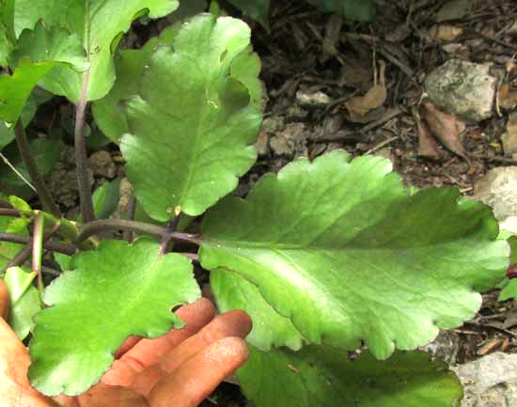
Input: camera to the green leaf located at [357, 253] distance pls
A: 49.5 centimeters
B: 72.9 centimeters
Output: A: 49.5 centimeters
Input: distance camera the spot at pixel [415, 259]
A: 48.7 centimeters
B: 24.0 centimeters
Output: A: 48.7 centimeters
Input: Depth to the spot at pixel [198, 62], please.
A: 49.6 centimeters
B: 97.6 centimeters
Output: A: 49.6 centimeters
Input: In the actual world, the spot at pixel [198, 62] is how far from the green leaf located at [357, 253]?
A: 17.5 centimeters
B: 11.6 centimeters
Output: B: 11.6 centimeters
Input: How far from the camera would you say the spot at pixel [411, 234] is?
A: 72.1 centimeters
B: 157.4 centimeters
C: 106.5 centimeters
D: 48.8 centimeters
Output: D: 48.8 centimeters
